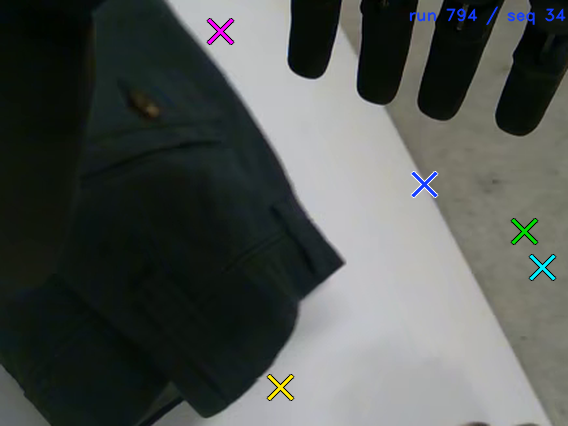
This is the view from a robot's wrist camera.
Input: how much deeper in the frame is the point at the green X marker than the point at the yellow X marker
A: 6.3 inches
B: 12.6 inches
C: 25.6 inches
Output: B
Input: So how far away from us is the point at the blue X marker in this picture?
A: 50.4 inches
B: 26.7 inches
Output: B
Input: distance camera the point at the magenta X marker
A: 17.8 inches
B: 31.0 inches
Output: A
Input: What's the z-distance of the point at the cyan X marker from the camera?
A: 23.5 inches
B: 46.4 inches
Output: A
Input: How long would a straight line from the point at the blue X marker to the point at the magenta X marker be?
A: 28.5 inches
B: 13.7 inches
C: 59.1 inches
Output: B
